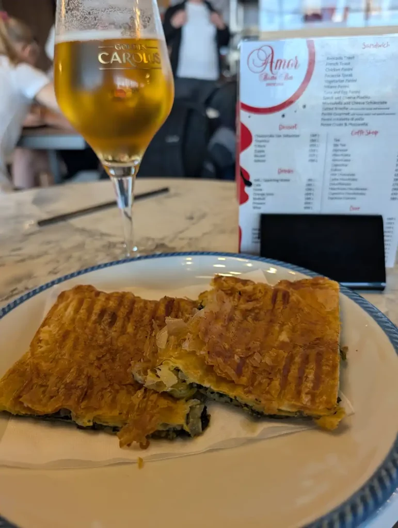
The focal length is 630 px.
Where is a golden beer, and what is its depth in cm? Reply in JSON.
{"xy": [114, 93], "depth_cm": 43.3}
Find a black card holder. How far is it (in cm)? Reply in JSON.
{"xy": [329, 245], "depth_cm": 46.1}
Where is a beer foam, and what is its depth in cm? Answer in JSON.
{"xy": [100, 35], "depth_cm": 42.3}
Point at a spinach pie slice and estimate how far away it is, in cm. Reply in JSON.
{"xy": [256, 349], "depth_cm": 36.1}
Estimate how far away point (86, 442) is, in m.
0.337
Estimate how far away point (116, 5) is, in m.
0.426
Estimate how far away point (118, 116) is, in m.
0.443
